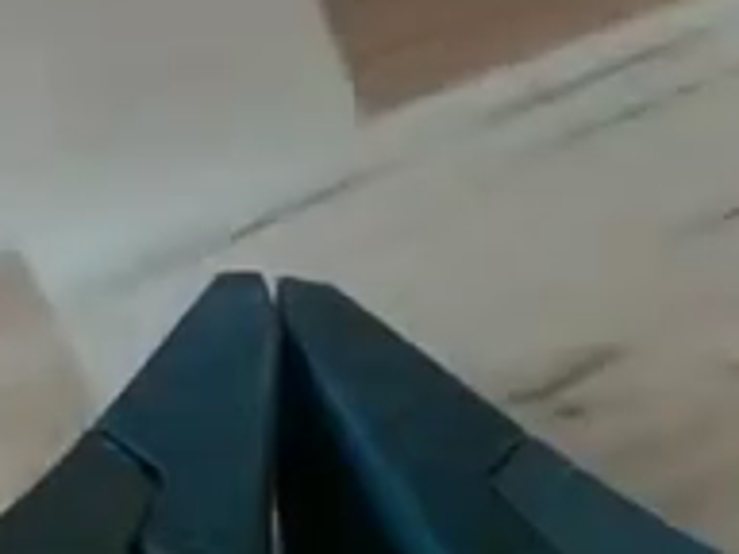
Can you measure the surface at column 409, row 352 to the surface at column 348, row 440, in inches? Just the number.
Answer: 0.5
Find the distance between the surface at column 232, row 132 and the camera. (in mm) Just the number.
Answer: 128
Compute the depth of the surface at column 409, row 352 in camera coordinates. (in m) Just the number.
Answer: 0.092
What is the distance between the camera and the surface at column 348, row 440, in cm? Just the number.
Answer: 8.1
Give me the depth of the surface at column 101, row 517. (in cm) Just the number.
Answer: 6.4
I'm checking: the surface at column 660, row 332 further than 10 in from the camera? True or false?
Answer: False.
